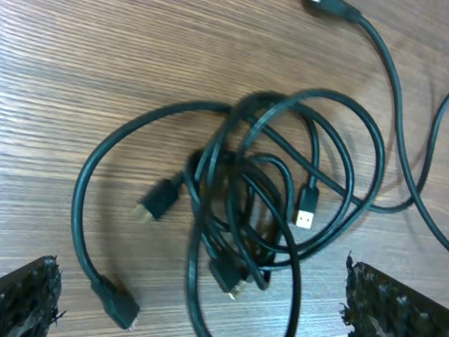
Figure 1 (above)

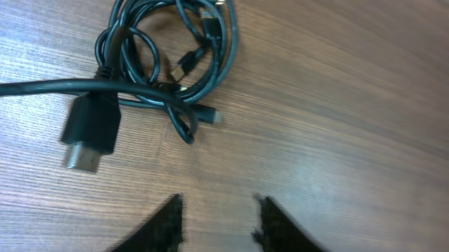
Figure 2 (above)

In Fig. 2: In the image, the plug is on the left.
